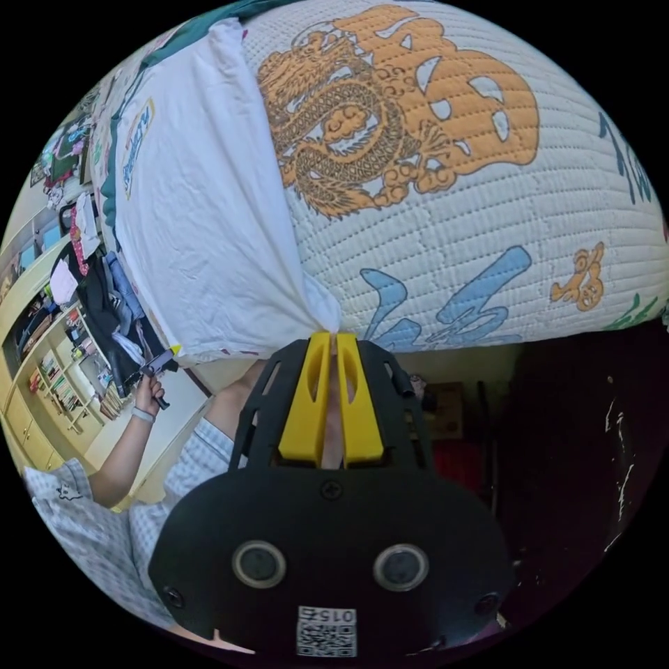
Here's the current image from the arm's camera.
Prompt: depth of the surface at x=486, y=209
Response: 0.066m.

Prompt: What depth would a depth sensor at the camera report for the surface at x=274, y=410?
Response: 0.072m.

Prompt: depth of the surface at x=452, y=231
Response: 0.081m.

Prompt: how far is the surface at x=327, y=290 from the surface at x=487, y=284 in real life
Response: 0.103m.

